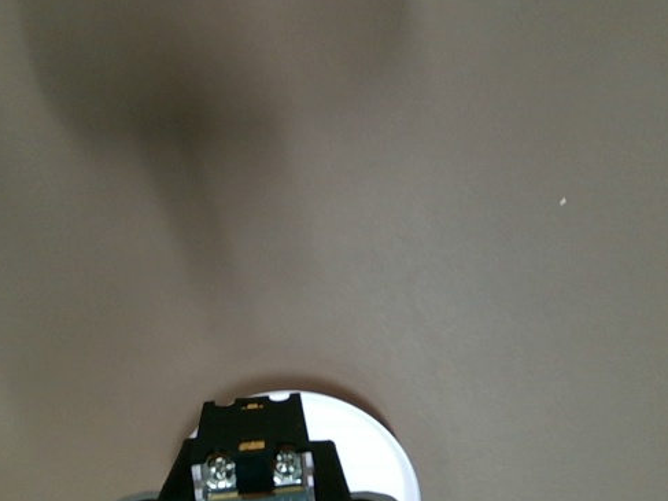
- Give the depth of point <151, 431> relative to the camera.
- 391 mm
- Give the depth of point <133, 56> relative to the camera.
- 356 mm
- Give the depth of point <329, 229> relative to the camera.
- 377 mm
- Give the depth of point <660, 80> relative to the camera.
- 373 mm
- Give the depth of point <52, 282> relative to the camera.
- 373 mm
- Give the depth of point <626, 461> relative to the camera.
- 409 mm
